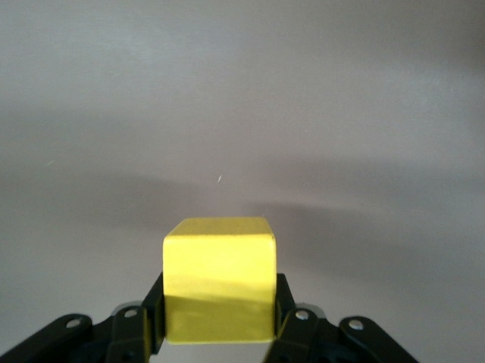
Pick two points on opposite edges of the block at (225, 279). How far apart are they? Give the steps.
Real size: about 5.2 cm
Endpoints: (164, 281), (275, 279)
Size in the image = sqrt((275 - 164)^2 + (281 - 279)^2) = 111 px
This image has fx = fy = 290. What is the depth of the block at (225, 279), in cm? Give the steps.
Depth = focal length * real size / size in the image = 290 * 5.2 / 111 = 13.6 cm
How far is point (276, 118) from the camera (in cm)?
26.1
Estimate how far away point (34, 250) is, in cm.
31.4
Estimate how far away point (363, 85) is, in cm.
25.0
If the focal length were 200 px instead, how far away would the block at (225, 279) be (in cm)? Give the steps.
Depth = focal length * real size / size in the image = 200 * 5.2 / 111 = 9.4 cm
